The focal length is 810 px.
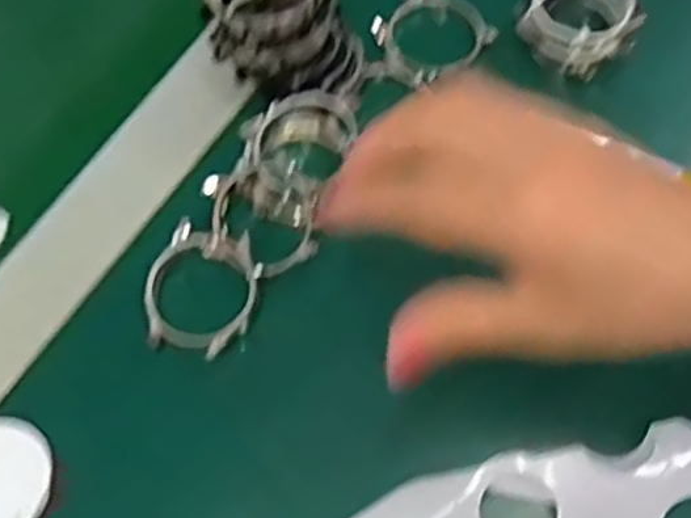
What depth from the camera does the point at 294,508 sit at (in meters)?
0.345

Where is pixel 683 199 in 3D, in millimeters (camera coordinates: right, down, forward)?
(106, -19, 246)

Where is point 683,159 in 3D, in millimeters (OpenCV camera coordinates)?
(343, -102, 801)

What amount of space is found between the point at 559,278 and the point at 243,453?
0.170m

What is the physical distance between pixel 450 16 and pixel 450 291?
0.639ft

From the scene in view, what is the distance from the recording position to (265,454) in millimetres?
350

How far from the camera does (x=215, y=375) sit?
35.4cm

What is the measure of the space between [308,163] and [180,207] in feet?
0.191

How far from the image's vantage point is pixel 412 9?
1.332 ft

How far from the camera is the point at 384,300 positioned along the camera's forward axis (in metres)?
0.360

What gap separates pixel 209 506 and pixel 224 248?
0.353 feet

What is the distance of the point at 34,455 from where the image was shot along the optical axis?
12.92 inches

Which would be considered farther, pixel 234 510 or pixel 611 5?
pixel 611 5

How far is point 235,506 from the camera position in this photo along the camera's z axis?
1.116 ft

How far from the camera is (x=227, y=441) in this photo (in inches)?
13.72

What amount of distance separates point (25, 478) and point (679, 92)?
664mm

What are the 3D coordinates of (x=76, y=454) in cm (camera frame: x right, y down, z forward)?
(-10.4, 7.7, 33.2)

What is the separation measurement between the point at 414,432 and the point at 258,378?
7.1 cm

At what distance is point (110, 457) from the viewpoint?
33.5 cm
